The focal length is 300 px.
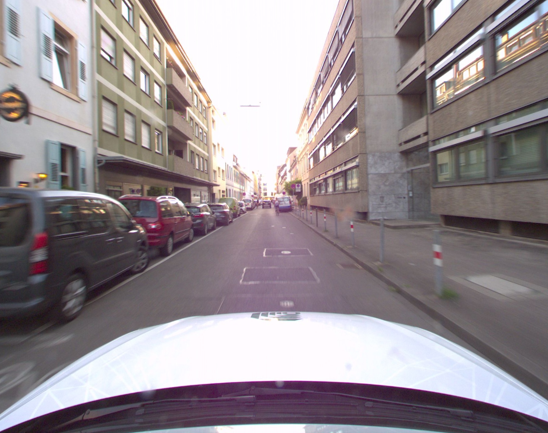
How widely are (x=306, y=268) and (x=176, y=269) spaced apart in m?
3.00

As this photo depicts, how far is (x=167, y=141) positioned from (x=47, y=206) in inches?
676

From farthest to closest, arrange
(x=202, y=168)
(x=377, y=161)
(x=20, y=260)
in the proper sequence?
(x=202, y=168) > (x=377, y=161) > (x=20, y=260)

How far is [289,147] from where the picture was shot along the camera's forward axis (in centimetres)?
7304

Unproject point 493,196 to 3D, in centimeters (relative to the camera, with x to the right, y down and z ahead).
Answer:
(671, -62, 928)

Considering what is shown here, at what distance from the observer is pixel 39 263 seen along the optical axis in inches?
145

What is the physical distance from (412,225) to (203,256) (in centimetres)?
889

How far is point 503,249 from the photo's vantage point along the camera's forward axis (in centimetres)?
758

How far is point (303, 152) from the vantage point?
41.9 meters

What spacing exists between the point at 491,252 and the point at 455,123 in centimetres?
567

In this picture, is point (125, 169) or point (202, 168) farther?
point (202, 168)

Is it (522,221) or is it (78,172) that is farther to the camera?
(78,172)

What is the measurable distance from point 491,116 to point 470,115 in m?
0.94

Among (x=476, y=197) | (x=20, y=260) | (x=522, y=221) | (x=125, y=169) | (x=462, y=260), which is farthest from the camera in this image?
(x=125, y=169)

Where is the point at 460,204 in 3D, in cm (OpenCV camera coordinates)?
(669, -44, 1086)

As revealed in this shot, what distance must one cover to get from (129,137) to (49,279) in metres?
12.6

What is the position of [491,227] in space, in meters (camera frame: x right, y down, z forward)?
(7.08, 0.33, 9.90)

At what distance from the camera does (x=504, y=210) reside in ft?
29.0

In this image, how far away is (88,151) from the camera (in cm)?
1105

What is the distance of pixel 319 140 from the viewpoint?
93.8 feet

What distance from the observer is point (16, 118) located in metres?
6.91

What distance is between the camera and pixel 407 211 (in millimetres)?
15836

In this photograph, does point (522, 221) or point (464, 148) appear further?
point (464, 148)
